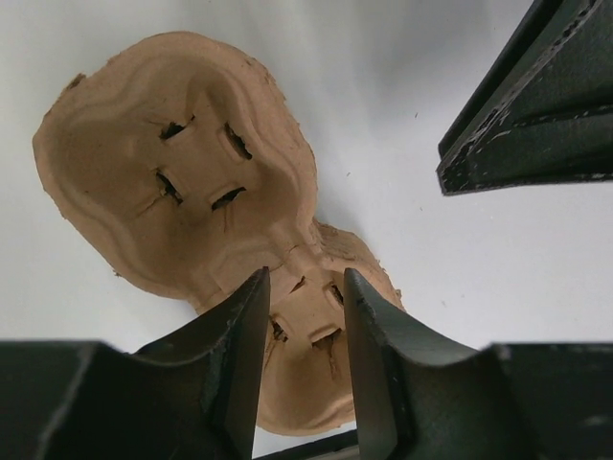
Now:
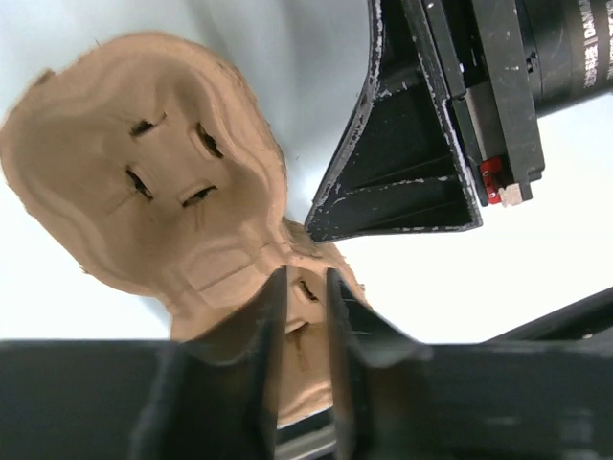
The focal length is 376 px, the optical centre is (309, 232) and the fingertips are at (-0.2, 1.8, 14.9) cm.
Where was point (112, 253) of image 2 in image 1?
[142, 255]
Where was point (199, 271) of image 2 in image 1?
[228, 273]
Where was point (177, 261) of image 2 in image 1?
[206, 263]
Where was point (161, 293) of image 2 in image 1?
[191, 296]
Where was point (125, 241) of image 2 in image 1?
[155, 243]
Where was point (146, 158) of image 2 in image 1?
[175, 161]
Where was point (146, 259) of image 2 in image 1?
[175, 261]
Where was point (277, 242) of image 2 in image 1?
[307, 243]
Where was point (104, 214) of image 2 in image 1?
[134, 216]
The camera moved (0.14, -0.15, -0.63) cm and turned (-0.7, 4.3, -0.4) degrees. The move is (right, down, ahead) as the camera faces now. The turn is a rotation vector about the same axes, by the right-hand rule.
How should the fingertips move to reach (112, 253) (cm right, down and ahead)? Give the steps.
Same point in image 1: (142, 255)
Lens distortion: small
Corrected for the turn = (142, 255) rotated by (0.7, -4.3, 0.4) degrees = (107, 250)
Disparity in x = 107 − 112 = -5 px, too small to triangulate
Estimated depth ≈ 17.4 cm
Right of the camera = (x − centre x) × depth ÷ focal length = (112 − 309) × 17.4 ÷ 376 = -9.1 cm
Down from the camera = (y − centre y) × depth ÷ focal length = (253 − 232) × 17.4 ÷ 376 = 1.0 cm
From the fingertips = (right, down, depth) − fingertips = (-9.1, 1.0, 17.4) − (-0.2, 1.8, 14.9) = (-8.9, -0.8, 2.5) cm
If I closed now, would that point be between the fingertips? no
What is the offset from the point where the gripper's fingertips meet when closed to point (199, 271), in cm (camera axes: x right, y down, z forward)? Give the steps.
Same point in image 1: (228, 273)
Lens distortion: small
Corrected for the turn = (228, 273) rotated by (0.7, -4.3, 0.4) degrees = (198, 268)
Disparity in y = 268 − 271 = -3 px, too small to triangulate
Estimated depth ≈ 17.9 cm
Right of the camera = (x − centre x) × depth ÷ focal length = (199 − 309) × 17.9 ÷ 376 = -5.2 cm
Down from the camera = (y − centre y) × depth ÷ focal length = (271 − 232) × 17.9 ÷ 376 = 1.9 cm
From the fingertips = (right, down, depth) − fingertips = (-5.2, 1.9, 17.9) − (-0.2, 1.8, 14.9) = (-5.0, 0.1, 3.0) cm
If I closed now, would that point be between the fingertips? no
